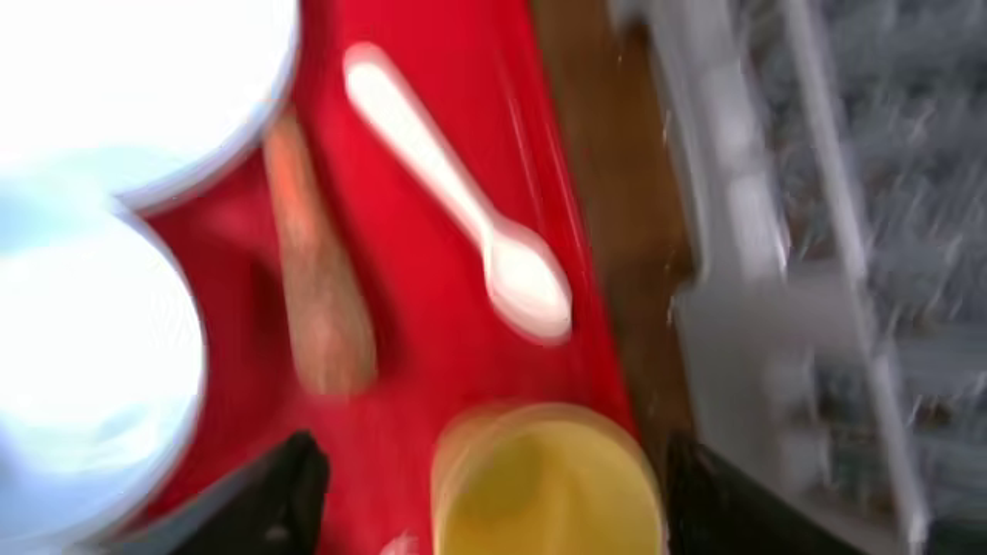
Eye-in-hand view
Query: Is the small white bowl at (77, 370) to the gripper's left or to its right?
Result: left
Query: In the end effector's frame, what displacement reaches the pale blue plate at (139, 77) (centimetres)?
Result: left: 15.1 cm; up: 5.6 cm; forward: 15.7 cm
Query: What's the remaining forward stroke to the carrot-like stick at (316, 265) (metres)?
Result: 0.112 m
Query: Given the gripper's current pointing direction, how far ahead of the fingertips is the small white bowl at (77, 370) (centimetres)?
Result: 8.9 cm
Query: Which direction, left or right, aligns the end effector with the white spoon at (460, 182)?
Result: left
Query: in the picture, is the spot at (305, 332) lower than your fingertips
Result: no
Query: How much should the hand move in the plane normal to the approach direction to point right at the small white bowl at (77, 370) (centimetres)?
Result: left: 16.5 cm; down: 4.7 cm
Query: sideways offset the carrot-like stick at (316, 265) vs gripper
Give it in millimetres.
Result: left: 71 mm
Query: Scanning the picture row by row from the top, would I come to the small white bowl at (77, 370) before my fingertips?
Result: yes
